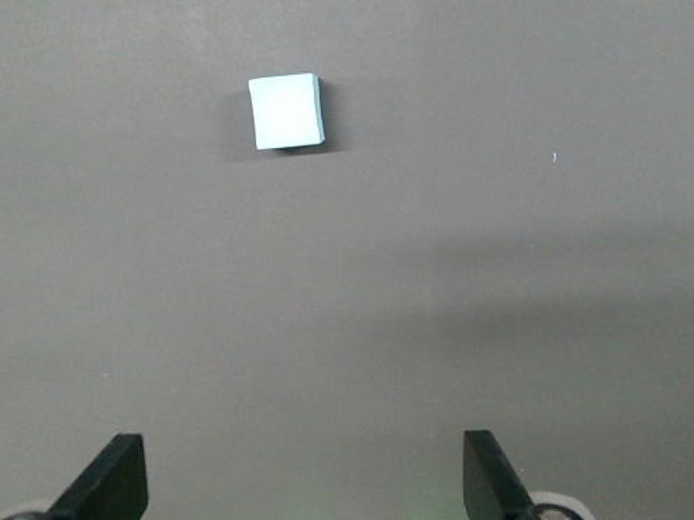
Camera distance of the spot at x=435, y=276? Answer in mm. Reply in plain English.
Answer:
The spot at x=435, y=276 sits 580 millimetres from the camera.
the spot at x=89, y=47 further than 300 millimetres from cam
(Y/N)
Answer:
Y
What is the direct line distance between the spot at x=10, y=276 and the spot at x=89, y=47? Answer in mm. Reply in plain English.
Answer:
The Euclidean distance from the spot at x=10, y=276 to the spot at x=89, y=47 measures 266 millimetres.
